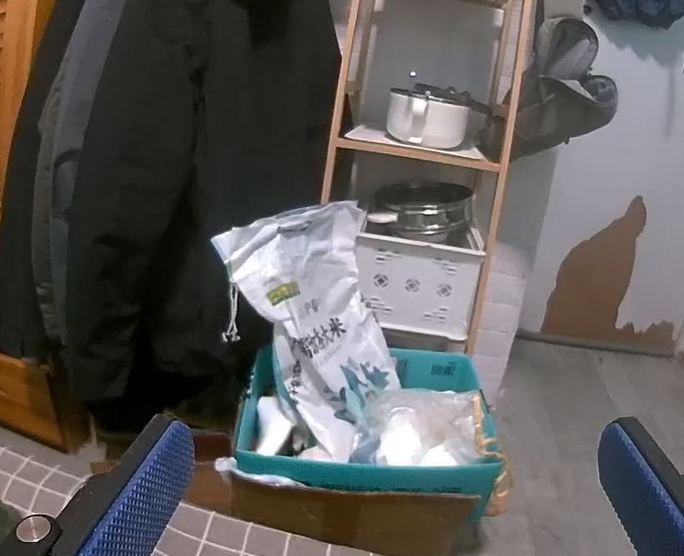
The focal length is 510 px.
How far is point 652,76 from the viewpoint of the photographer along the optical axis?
1355mm

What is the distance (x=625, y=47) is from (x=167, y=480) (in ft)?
5.711

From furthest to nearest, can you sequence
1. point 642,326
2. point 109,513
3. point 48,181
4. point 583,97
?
1. point 642,326
2. point 583,97
3. point 48,181
4. point 109,513

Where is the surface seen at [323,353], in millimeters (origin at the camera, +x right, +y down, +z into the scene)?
(-26, 102, 685)

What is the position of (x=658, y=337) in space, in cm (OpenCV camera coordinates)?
(119.8, 22.8, 167.5)

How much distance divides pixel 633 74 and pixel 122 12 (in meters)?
1.484

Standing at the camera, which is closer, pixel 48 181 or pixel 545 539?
pixel 48 181

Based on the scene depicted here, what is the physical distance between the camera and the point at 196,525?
455 mm

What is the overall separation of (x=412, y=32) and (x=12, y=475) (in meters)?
1.072

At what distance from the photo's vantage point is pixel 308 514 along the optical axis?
64.2cm

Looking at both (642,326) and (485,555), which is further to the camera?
(642,326)

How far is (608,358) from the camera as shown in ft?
5.436

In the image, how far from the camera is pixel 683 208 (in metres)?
1.493

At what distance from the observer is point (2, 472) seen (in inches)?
18.29

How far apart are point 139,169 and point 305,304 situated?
11.67 inches

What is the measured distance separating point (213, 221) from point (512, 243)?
0.738 meters

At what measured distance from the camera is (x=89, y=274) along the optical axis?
64.3cm

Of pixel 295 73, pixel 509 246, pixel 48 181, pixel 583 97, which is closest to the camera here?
pixel 48 181

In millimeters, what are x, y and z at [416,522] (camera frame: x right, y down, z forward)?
(97, 339, 648)

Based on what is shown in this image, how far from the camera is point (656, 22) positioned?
1.213 metres

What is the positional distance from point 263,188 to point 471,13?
635mm

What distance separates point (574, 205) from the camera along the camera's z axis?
156.1 centimetres

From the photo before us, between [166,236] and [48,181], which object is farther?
[166,236]
